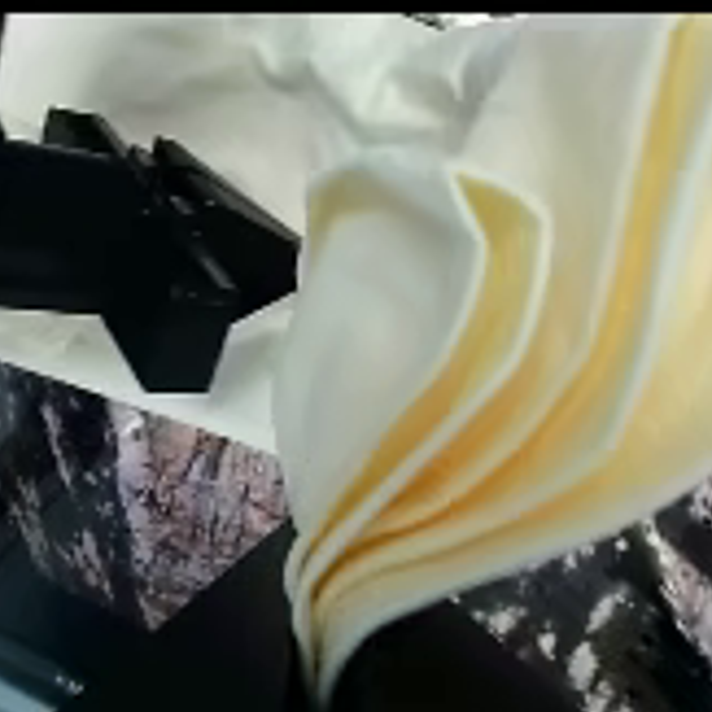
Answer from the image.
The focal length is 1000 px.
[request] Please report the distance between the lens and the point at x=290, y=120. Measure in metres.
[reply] ~0.450 metres.
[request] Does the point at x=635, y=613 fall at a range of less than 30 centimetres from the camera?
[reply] No.
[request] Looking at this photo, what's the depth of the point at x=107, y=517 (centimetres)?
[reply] ~52.0 centimetres.
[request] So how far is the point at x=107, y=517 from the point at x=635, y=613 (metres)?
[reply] ~0.269 metres.
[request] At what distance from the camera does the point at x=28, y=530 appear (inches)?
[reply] ~21.2 inches.
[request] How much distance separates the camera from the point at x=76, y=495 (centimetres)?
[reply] ~52.5 centimetres.
